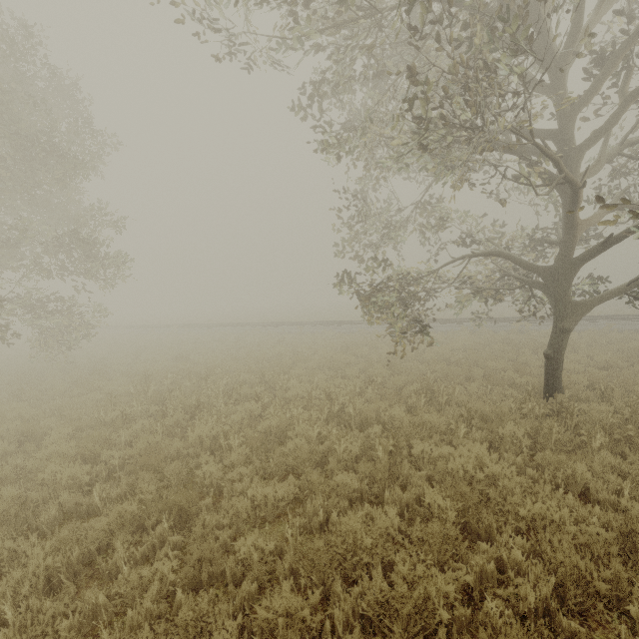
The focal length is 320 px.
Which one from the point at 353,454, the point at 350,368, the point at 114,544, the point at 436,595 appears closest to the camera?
the point at 436,595

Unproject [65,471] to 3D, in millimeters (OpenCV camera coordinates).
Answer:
(-4561, 2733, 5734)

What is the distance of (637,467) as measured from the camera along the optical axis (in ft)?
17.1

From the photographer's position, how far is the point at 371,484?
5.33 m

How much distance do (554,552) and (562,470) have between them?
1696mm

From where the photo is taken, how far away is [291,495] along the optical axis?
200 inches

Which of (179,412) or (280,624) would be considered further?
(179,412)

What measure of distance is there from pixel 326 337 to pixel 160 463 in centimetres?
1505

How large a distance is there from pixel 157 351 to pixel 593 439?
1895 centimetres

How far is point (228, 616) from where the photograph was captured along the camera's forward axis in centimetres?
333

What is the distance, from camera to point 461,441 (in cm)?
652

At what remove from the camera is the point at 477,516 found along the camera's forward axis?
437 centimetres

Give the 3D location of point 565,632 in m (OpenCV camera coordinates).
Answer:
(2.43, 3.09, 3.15)

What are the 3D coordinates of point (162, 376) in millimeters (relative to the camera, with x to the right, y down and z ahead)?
(-6291, 2297, 12781)

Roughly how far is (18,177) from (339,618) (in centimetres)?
1540

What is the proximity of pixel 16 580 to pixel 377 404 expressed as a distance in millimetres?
6708

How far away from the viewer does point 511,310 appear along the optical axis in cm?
3183

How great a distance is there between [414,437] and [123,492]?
5628 mm

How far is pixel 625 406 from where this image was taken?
7086 mm

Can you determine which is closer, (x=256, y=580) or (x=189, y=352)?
(x=256, y=580)

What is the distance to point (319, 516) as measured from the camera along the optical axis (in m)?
4.73

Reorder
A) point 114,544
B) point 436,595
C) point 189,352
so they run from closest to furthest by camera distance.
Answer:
point 436,595, point 114,544, point 189,352

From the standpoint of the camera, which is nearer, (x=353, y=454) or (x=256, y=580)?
(x=256, y=580)
